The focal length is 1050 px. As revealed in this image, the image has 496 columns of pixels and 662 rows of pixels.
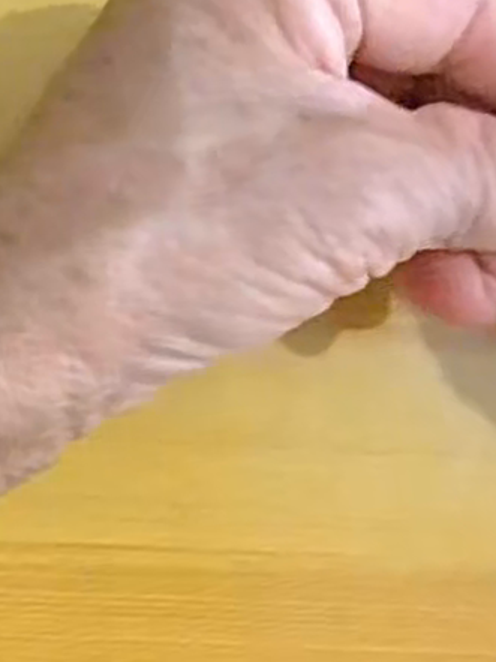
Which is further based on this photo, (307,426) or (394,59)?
(307,426)

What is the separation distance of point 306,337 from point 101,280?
85 mm

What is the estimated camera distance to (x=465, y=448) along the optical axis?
235 millimetres

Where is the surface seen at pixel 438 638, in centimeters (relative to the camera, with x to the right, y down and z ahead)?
(3.9, 6.4, 23.4)

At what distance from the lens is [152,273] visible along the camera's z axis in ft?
0.496

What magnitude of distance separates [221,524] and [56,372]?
8.2 cm

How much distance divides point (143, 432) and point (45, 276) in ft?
0.253

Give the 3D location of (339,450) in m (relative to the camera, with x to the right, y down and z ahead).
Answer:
(0.019, 0.025, 0.231)

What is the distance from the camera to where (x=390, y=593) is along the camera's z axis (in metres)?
0.233

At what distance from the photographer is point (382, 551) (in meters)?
0.233

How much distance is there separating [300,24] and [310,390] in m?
0.089

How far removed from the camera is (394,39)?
177 millimetres

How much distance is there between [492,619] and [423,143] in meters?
0.114

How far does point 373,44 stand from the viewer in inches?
6.94

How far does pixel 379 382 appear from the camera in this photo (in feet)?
0.759

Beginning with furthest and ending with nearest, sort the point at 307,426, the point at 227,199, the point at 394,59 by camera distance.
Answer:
the point at 307,426, the point at 394,59, the point at 227,199

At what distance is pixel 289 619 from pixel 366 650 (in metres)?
0.017

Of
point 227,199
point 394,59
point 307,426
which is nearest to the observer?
point 227,199

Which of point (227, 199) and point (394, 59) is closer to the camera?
point (227, 199)

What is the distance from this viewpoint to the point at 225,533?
22.6cm

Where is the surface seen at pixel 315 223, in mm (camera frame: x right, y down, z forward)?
(10, -16, 156)

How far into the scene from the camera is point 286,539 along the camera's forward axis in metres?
0.229

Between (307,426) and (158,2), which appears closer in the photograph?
(158,2)
